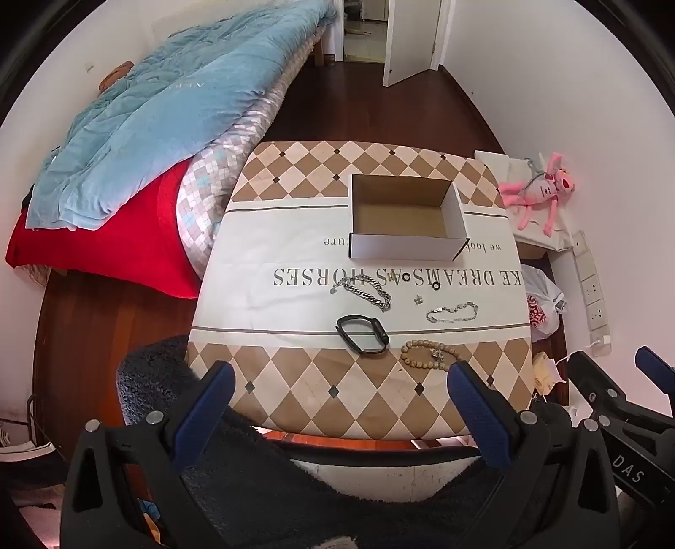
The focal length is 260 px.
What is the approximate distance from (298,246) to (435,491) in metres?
0.457

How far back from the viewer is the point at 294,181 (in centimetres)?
48.1

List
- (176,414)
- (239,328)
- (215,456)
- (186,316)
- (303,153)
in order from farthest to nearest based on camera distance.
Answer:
1. (186,316)
2. (303,153)
3. (239,328)
4. (215,456)
5. (176,414)

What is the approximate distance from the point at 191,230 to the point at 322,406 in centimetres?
41.4

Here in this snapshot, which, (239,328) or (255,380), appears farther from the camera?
(239,328)

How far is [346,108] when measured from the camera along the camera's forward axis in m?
1.305

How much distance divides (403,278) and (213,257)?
32.7cm

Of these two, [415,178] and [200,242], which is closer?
[415,178]

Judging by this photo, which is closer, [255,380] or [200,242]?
[255,380]

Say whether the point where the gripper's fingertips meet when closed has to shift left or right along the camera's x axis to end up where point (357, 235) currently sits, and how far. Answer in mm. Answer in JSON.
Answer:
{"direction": "right", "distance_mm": 25}

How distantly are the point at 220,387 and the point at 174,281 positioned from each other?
64.2 centimetres

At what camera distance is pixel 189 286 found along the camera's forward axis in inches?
23.72

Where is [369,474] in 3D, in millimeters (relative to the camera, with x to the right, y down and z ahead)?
(44, 275, 306)

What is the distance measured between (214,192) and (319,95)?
1.405 metres

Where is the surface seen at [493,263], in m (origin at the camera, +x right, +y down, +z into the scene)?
(0.278, -0.043, 0.410)

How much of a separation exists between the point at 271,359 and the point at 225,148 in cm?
49.4

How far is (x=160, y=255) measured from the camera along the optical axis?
51.2cm

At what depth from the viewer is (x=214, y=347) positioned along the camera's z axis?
36.1cm

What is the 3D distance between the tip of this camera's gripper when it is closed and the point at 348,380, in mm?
235

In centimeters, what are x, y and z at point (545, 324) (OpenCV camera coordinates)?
(67.7, 12.2, 65.0)

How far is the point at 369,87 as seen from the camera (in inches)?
56.43

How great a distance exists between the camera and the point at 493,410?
0.225ft

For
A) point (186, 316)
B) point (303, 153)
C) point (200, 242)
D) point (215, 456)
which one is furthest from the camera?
point (186, 316)

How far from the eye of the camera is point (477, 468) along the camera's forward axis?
279 mm

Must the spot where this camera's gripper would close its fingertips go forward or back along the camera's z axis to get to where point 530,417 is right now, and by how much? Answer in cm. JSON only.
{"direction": "back", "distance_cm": 7.0}

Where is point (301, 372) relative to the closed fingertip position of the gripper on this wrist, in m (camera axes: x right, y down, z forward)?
(-0.054, 0.086, 0.219)

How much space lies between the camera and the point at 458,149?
117.7 cm
